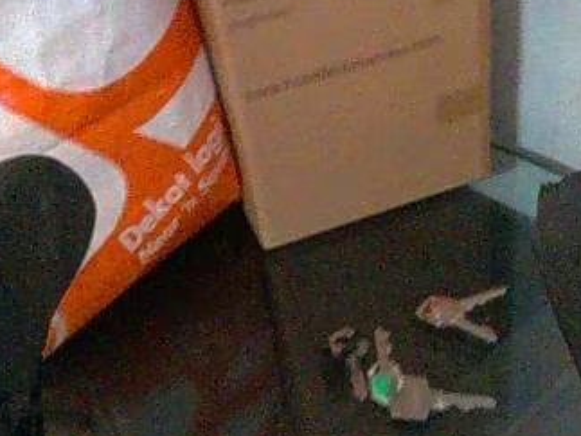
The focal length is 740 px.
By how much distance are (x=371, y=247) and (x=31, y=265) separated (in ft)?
1.367

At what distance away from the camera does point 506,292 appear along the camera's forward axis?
44.4cm

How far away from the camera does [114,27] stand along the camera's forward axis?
1.203ft

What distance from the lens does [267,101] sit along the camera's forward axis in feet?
1.395

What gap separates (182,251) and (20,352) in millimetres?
433

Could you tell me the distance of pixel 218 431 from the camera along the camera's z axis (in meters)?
0.404

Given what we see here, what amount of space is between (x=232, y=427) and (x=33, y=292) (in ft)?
1.111

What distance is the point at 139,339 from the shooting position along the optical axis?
458 mm

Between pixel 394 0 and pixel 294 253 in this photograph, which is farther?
pixel 294 253

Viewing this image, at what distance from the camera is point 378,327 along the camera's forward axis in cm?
43.8

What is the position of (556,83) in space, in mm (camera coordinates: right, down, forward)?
(185, -94, 515)

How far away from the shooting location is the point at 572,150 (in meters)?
0.537

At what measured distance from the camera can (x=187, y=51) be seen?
41.9 centimetres

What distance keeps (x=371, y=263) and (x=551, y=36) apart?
19.6cm

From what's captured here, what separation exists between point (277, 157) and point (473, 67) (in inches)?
5.46

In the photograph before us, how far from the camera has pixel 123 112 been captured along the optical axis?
1.294ft

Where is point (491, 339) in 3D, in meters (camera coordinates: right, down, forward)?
(0.110, 0.066, 0.417)

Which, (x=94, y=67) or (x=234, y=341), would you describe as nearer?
(x=94, y=67)

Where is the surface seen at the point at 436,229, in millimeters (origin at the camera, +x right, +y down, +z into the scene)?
(96, 7, 497)

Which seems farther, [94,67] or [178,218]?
[178,218]

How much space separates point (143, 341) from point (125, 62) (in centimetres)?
17.5
